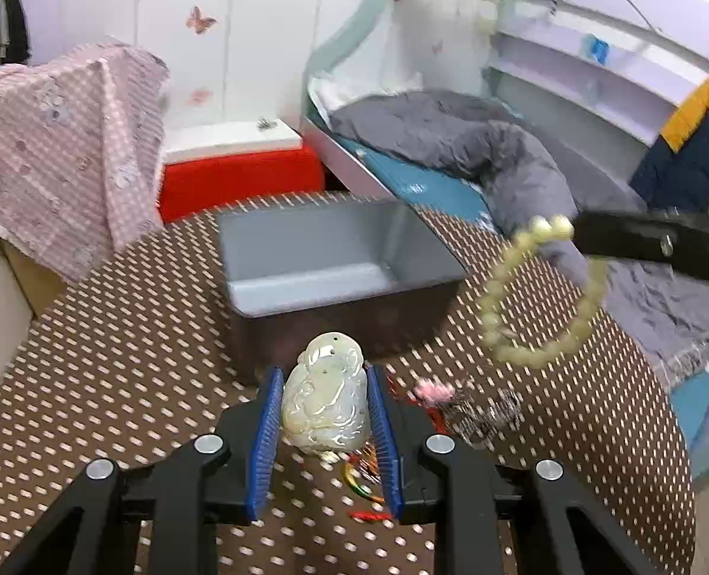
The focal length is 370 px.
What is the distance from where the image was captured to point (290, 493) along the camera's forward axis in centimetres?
16.6

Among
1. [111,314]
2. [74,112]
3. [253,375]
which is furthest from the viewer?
[74,112]

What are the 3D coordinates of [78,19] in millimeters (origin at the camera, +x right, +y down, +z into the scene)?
(-1025, -1043, 796)

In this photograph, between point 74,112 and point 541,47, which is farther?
point 541,47

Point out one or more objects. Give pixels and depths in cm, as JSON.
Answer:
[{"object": "pale carved jade pendant", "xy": [326, 402], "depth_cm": 11.1}, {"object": "pink checked cloth", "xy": [57, 151], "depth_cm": 60.6}, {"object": "grey bin", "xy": [322, 269], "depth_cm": 28.9}, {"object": "dotted brown table", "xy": [97, 368], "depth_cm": 19.2}]

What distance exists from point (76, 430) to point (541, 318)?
0.370 meters

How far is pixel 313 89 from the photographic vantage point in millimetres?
1449

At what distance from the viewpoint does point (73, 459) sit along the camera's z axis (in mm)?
144

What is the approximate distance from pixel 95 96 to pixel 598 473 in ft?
3.342

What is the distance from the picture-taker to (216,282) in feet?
0.892

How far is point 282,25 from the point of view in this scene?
1255 millimetres

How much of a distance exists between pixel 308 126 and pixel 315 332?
62.16 inches

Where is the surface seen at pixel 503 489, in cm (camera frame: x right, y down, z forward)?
(3.3, 4.3, 6.5)

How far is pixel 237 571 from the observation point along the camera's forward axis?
5.06 inches

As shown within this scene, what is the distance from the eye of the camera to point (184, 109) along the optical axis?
131.8cm

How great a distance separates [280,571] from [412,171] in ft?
3.873

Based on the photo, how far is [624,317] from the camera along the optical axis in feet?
2.007

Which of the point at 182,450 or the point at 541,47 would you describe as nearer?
the point at 182,450
